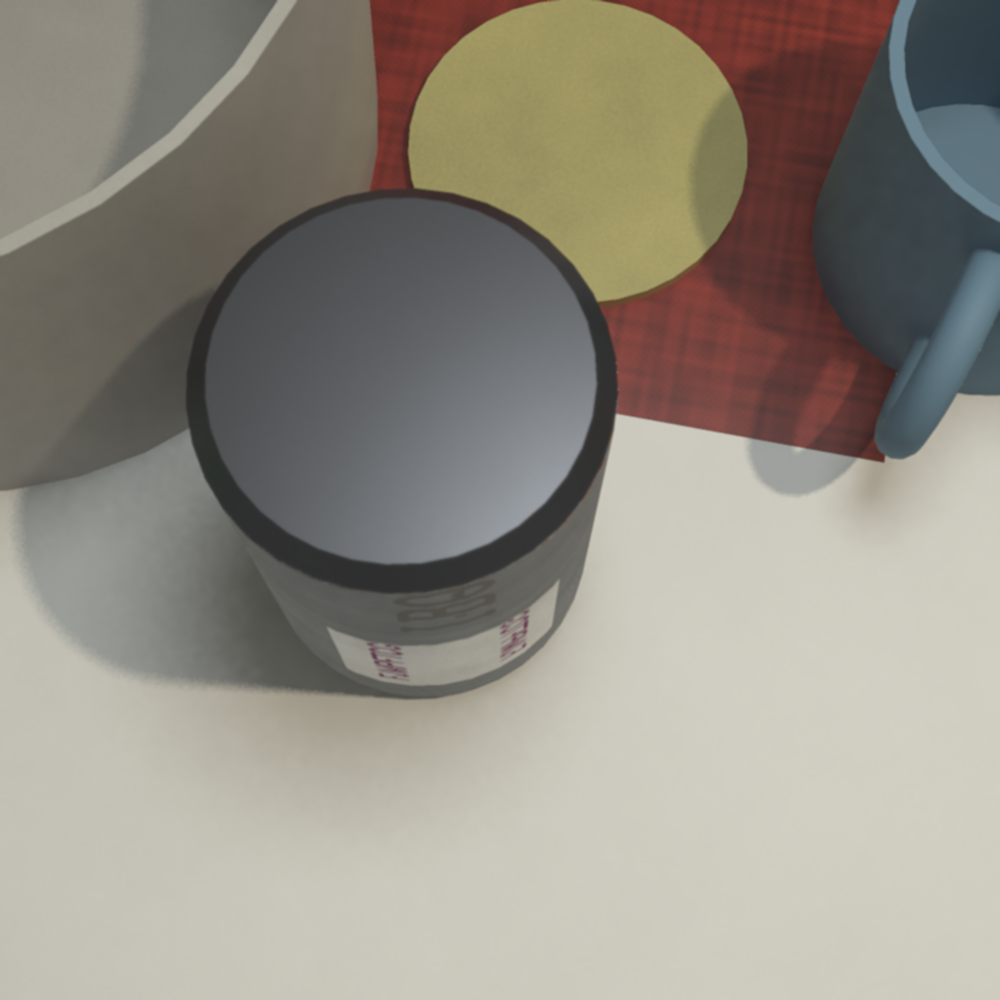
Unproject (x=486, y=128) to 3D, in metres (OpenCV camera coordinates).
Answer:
(-0.003, -0.094, 0.398)

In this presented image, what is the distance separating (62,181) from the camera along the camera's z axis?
394 millimetres

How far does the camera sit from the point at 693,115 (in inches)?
15.73

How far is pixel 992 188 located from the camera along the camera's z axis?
394 mm

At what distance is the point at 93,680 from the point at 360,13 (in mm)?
160

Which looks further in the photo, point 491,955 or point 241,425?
point 491,955

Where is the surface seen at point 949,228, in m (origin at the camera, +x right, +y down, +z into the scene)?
(0.091, -0.055, 0.320)

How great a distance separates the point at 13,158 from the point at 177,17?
56mm

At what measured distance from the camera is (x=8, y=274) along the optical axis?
0.897 ft

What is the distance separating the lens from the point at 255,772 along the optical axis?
35.6cm

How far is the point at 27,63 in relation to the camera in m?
0.403

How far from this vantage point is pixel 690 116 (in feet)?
1.311

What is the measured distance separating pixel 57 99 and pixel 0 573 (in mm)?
123

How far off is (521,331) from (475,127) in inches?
5.73

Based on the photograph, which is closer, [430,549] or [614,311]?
[430,549]

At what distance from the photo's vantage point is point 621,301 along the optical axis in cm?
38.7

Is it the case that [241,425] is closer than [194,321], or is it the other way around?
[241,425]
